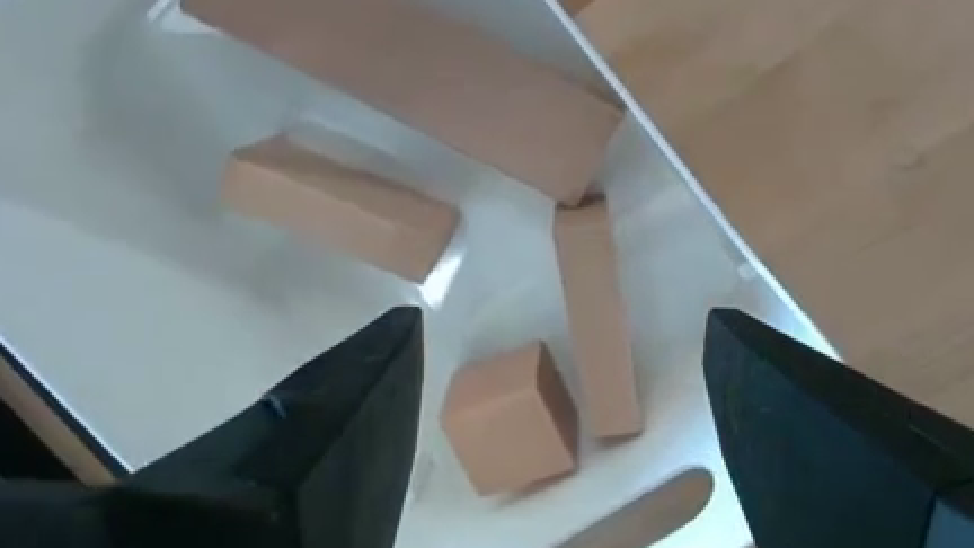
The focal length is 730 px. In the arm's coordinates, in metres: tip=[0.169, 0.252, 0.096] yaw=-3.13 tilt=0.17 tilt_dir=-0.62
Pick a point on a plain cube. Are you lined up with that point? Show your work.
Plain cube: pixel (508, 418)
Spot straight below the gripper: (596, 203)
Gap right in the image: about -0.024 m
Gap up in the image: about -0.058 m
Image right, in the arm's axes = (cos(yaw), sin(yaw)) = (cos(-3.13), sin(-3.13)) = (-1.000, -0.012)
Image up, in the arm's axes = (-sin(yaw), cos(yaw)) = (0.012, -1.000)
Move = gap right * image right + gap up * image up = -0.024 * (-1.000, -0.012) + (-0.058) * (0.012, -1.000) = (0.023, 0.058) m
New position = tip + move = (0.169, 0.252) + (0.023, 0.058) = (0.192, 0.310) m
Length of the move = sqrt(0.023^2 + 0.058^2) = 0.062 m
Lined up (within 0.02 m)? 0.062 >= 0.02, so no
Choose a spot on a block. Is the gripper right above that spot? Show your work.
Block: pixel (386, 50)
Spot straight below the gripper: (596, 203)
Gap right in the image: about -0.060 m
Gap up in the image: about 0.042 m
Image right, in the arm's axes = (cos(yaw), sin(yaw)) = (cos(-3.13), sin(-3.13)) = (-1.000, -0.012)
Image up, in the arm's axes = (-sin(yaw), cos(yaw)) = (0.012, -1.000)
Move = gap right * image right + gap up * image up = -0.060 * (-1.000, -0.012) + 0.042 * (0.012, -1.000) = (0.061, -0.041) m
New position = tip + move = (0.169, 0.252) + (0.061, -0.041) = (0.230, 0.211) m
Length of the move = sqrt(0.061^2 + (-0.041)^2) = 0.073 m
Lined up (within 0.02 m)? 0.073 >= 0.02, so no
